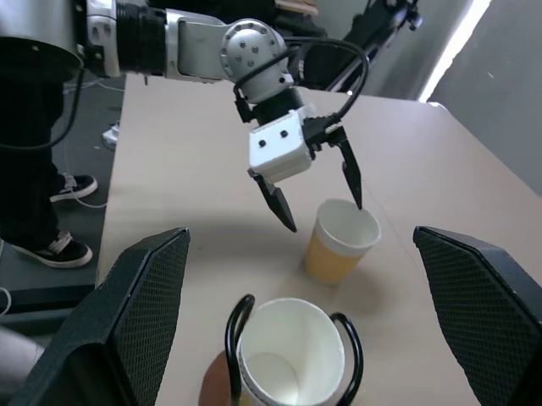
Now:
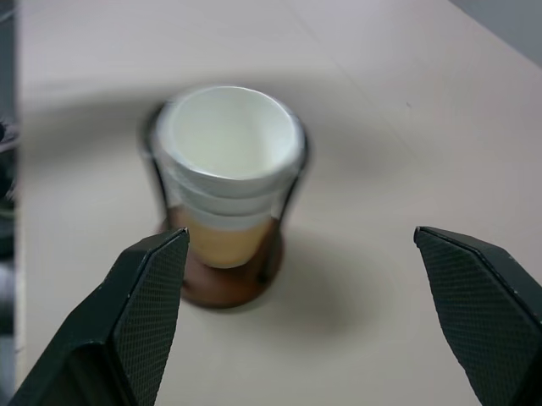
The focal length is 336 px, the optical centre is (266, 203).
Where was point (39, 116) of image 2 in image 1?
[116, 233]
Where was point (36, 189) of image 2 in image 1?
hidden
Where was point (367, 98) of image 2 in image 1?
[405, 244]
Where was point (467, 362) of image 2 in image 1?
on the gripper
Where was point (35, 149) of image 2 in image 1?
[108, 267]
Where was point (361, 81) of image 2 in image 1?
[400, 225]
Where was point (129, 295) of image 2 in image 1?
on the gripper
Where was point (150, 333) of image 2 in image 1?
on the gripper
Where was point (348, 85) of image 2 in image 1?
[388, 228]
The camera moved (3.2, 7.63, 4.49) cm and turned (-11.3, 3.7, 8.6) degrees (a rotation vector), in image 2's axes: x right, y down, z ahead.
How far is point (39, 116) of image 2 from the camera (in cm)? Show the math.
In image 1: (116, 233)
Lens distortion: small
With the camera's turn undone = (116, 233) rotated by (11.3, -3.7, -8.6) degrees = (91, 191)
Parallax in y = 191 - 116 = 75 px
Pixels from centre = 191 - 203 = -12 px
Depth = (focal length * move down - pixels from centre * move ahead) / parallax = (336 * 7.63 - (-12) * 4.49) / 75 = (2563.68 - (-53.88)) / 75 = 2617.56 / 75 = 34.9 cm
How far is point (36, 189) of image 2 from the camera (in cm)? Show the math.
In image 1: hidden, so can't triangulate
Depth ~ 29.0 cm
